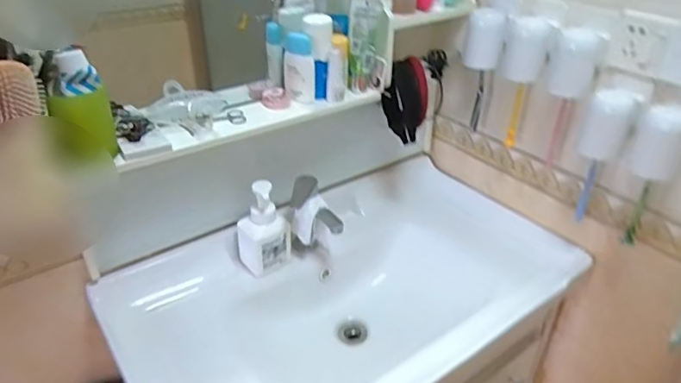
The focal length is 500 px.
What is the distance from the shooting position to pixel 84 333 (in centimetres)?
86.9

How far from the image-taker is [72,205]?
0.776 m

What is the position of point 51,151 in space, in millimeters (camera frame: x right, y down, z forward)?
(-407, -56, 710)

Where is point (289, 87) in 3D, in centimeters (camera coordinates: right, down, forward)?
(-8.9, -18.1, 87.9)

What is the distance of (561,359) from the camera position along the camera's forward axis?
1102mm

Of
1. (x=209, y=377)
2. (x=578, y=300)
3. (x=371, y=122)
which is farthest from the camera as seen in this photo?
(x=371, y=122)

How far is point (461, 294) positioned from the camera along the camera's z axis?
1045mm

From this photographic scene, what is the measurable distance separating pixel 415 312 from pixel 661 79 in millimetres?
592

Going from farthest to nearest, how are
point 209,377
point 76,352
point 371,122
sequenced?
1. point 371,122
2. point 76,352
3. point 209,377

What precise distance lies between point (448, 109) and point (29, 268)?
841 mm

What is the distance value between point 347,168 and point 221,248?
34.5 centimetres

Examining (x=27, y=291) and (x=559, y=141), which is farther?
(x=559, y=141)

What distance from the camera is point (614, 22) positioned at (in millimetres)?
811

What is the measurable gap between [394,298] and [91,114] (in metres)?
0.650

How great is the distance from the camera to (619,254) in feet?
3.026

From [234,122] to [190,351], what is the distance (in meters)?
0.377

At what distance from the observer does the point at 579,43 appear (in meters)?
0.810

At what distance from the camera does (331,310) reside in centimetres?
99.4

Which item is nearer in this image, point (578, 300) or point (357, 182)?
point (578, 300)

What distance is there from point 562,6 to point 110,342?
3.036 ft

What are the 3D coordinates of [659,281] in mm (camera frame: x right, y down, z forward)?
(561, 158, 885)

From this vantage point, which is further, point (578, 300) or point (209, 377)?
point (578, 300)

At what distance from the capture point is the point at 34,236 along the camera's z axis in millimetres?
760
